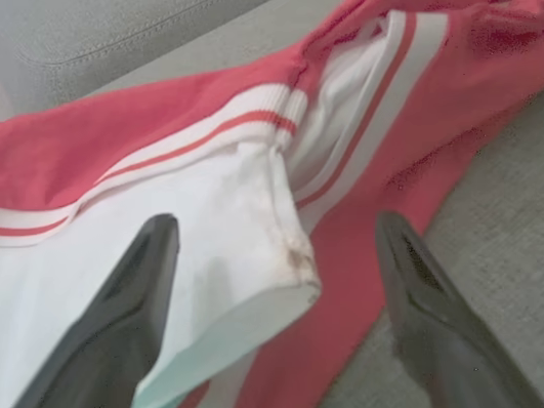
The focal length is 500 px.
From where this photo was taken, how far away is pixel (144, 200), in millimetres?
Approximately 147 mm.
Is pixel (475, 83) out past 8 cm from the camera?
Yes.
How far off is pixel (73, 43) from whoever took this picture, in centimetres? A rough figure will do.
Approximately 47 cm.
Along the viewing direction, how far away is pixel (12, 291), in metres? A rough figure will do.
Approximately 0.17 m.
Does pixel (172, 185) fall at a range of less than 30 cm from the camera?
Yes.
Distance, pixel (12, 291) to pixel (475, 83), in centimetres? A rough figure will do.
Approximately 17 cm.
